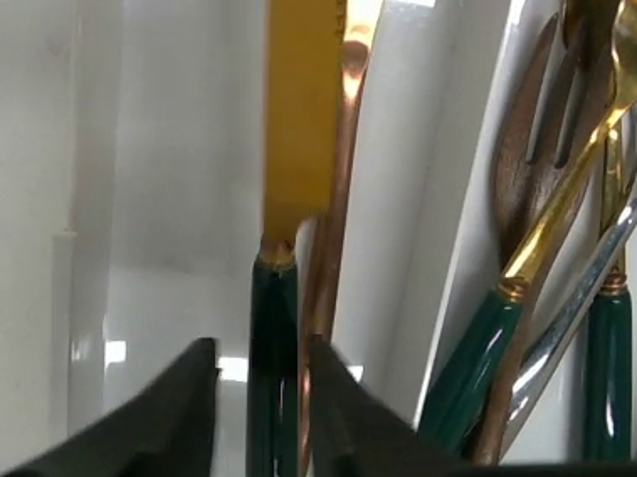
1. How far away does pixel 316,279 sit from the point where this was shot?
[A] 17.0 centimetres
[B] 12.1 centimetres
A
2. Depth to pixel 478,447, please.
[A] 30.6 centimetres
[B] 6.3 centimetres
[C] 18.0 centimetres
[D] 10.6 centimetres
C
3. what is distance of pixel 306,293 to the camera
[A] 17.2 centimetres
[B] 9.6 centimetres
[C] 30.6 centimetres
A
